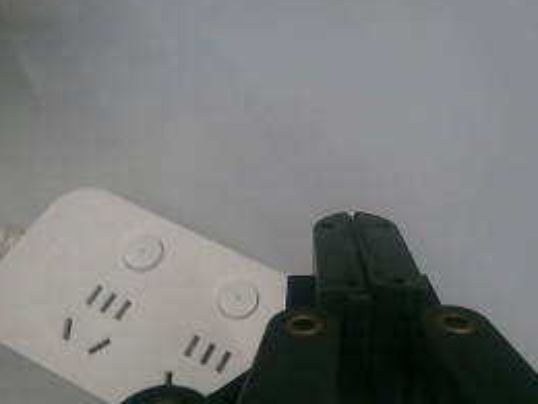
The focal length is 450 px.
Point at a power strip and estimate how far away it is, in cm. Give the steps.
Position in the image: (135, 307)
Edge pixels: (88, 390), (166, 221)
Span in the image = sqrt((166 - 88)^2 + (390 - 221)^2) = 186 px
Physical span: about 6.8 cm
Depth = focal length * physical span / span in the image = 450 * 6.8 / 186 = 16.5 cm
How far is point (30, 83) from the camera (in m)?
0.256
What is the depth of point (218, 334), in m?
0.164
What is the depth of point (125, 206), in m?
0.187
